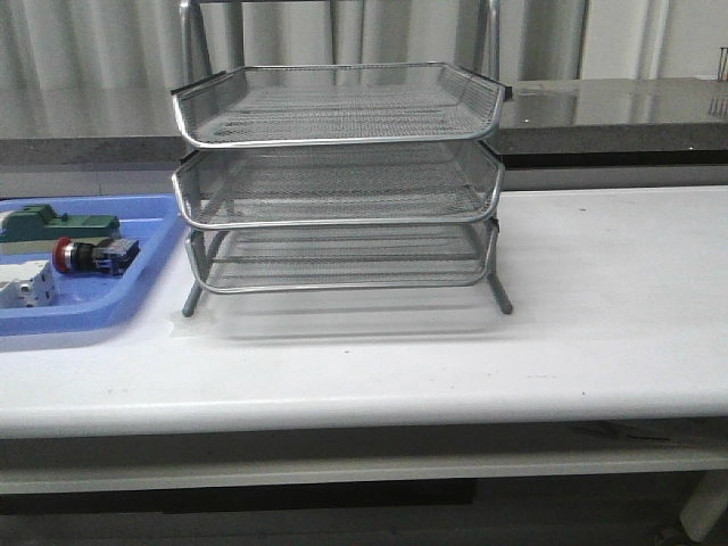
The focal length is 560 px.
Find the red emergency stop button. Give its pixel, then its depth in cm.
(107, 256), 57.1 cm
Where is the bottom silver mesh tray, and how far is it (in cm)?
(213, 264), 48.9 cm
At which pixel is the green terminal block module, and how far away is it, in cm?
(35, 230), 62.5 cm
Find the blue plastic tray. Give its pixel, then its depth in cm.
(85, 303), 53.7 cm
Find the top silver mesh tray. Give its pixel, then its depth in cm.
(328, 92), 71.5 cm
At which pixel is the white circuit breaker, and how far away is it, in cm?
(31, 284), 49.4 cm
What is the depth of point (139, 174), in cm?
82.4
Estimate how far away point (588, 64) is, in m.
1.35
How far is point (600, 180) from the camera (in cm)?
83.7
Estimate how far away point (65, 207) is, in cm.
72.8
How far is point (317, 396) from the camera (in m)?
0.40
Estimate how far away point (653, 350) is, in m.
0.44
